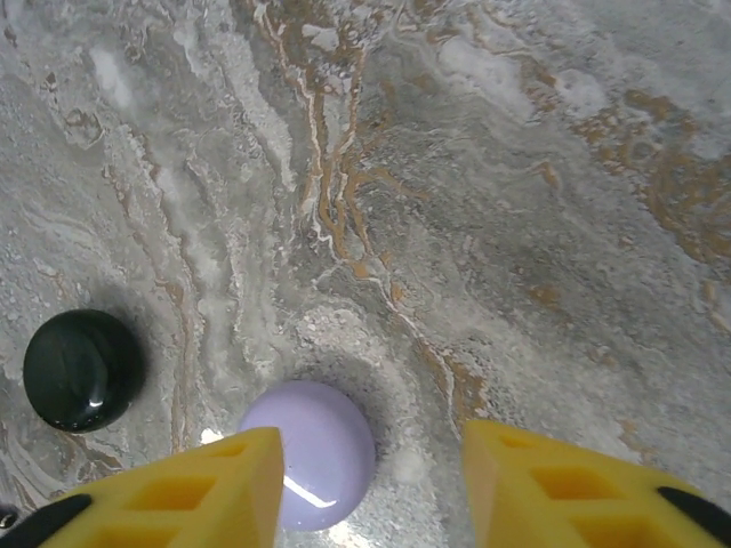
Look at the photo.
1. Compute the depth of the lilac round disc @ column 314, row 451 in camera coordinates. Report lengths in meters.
0.147 m.
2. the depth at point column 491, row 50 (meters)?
0.147 m.
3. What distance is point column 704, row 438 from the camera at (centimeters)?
13.0 cm.
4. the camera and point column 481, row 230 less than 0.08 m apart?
No.
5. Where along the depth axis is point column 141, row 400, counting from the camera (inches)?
7.3 in.
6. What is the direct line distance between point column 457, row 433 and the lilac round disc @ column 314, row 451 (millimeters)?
48 mm.
